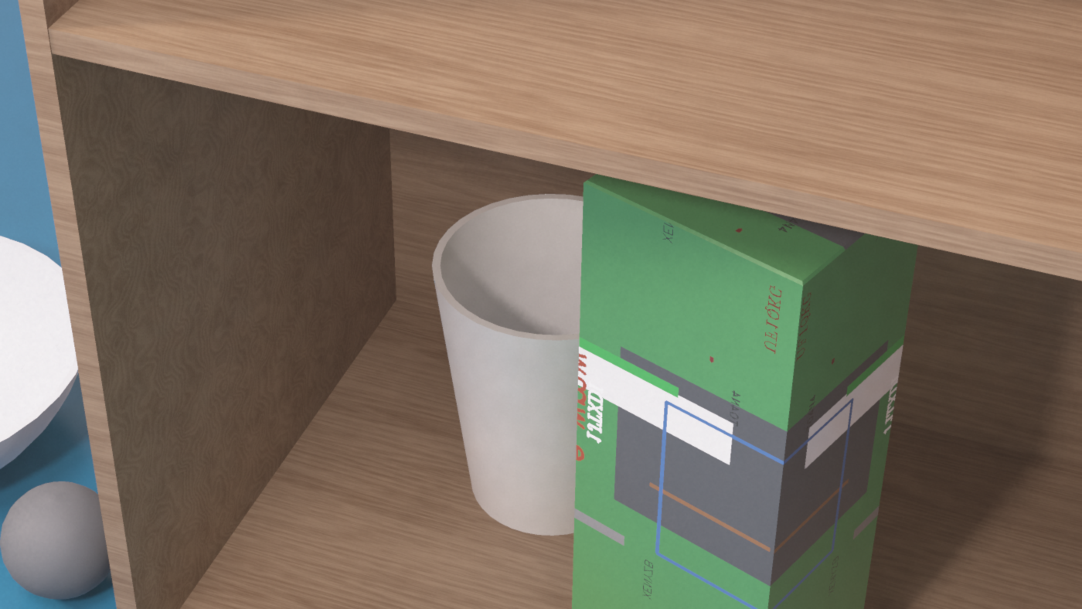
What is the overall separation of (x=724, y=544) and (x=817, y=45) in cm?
16.6

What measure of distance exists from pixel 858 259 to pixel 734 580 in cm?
12.2

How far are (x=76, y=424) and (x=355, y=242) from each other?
139mm

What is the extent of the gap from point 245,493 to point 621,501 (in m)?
0.19

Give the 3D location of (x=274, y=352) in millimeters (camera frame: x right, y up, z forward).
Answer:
(-102, -19, 816)

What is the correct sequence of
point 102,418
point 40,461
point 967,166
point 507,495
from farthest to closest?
point 40,461 → point 507,495 → point 102,418 → point 967,166

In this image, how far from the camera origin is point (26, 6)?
23.70 inches

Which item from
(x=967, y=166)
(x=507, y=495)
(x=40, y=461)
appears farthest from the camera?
(x=40, y=461)

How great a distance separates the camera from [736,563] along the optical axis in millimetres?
672

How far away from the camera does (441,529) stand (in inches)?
32.29

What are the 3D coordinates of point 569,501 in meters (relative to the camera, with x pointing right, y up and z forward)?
(0.011, -0.075, 0.805)

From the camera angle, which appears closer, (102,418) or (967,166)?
(967,166)

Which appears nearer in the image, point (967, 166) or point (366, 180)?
point (967, 166)

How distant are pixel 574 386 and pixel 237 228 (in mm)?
133

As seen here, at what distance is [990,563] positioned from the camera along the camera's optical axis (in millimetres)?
809

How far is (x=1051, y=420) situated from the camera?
844 mm

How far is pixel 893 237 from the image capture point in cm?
54.3

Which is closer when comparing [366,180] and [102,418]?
[102,418]

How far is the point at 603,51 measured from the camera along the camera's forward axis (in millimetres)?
598

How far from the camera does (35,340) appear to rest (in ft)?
2.91

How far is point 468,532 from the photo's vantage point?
0.82 m

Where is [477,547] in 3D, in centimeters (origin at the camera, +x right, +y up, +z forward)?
(-2.4, -9.3, 81.3)

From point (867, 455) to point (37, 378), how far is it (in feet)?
1.20
